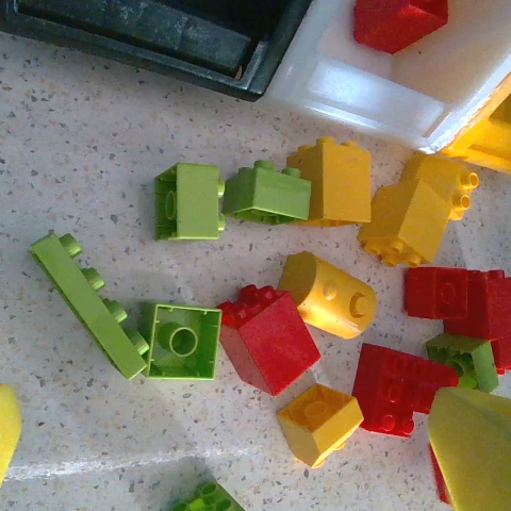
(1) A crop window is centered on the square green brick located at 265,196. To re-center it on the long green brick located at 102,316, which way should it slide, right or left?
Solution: left
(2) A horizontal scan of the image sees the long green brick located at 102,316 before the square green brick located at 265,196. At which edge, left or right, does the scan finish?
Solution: right
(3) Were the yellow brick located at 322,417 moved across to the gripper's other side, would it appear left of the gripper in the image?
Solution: yes
